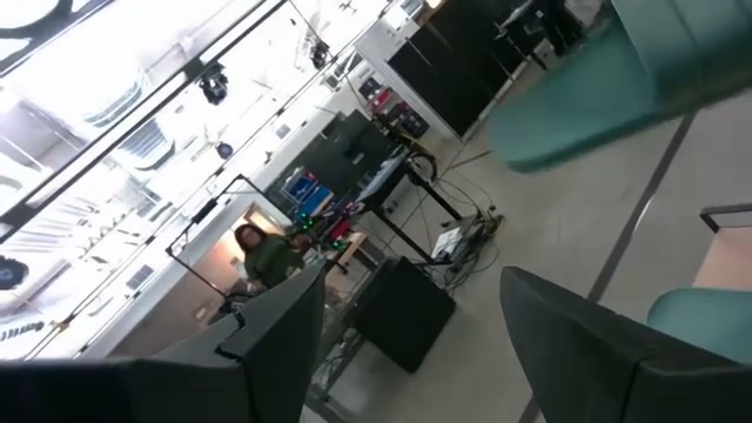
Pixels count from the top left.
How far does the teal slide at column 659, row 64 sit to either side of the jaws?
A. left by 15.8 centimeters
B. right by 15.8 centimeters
B

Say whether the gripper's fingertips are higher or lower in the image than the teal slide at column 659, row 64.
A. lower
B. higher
A

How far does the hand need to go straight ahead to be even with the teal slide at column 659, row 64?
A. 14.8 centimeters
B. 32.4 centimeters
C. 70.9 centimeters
A

